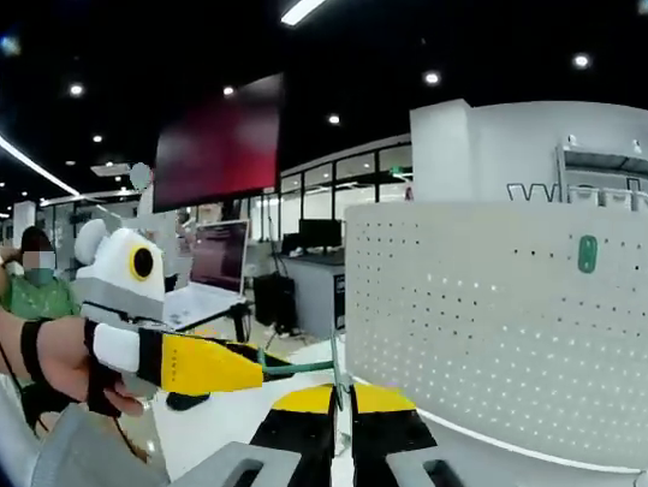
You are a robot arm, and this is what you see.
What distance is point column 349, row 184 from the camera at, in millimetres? around 4556 mm
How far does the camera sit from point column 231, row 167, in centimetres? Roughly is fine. around 66 cm
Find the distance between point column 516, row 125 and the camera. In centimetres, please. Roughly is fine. around 190 cm
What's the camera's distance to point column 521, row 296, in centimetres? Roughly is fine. around 24 cm
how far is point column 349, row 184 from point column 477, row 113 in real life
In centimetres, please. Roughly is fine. around 267 cm
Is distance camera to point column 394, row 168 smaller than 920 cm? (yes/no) yes
